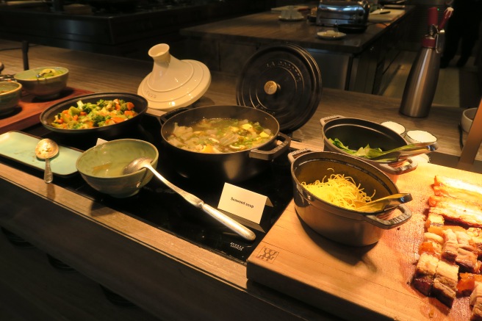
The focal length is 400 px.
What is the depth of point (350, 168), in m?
0.75
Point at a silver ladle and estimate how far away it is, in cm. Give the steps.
Position in the image: (191, 198)
Endpoints: (131, 161), (254, 238)
Span in the image = √((254 − 131)² + (238 − 161)²) = 145 px
Physical span ≈ 27.7 cm
Distance from the camera = focal length × physical span / span in the image = 400 × 27.7 / 145 = 76.4 cm
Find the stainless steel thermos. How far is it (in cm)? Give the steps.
Position in the image: (425, 69)
Endpoints: (411, 116), (447, 9)
Span in the image = √((447 − 411)² + (116 − 9)²) = 113 px
Physical span ≈ 32.7 cm
Distance from the camera = focal length × physical span / span in the image = 400 × 32.7 / 113 = 115.8 cm
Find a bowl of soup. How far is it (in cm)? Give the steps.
Position in the image: (225, 148)
Endpoints: (164, 143), (290, 142)
Span in the image = √((290 − 164)² + (143 − 142)²) = 126 px
Physical span ≈ 29.6 cm
Distance from the camera = focal length × physical span / span in the image = 400 × 29.6 / 126 = 94.0 cm
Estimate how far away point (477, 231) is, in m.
0.69
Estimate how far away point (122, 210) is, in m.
0.84
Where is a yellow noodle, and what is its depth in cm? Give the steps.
Position in the image: (338, 191)
Endpoints: (301, 184), (372, 197)
Span in the image = √((372 − 301)² + (197 − 184)²) = 72 px
Physical span ≈ 13.0 cm
Distance from the camera = focal length × physical span / span in the image = 400 × 13.0 / 72 = 72.2 cm
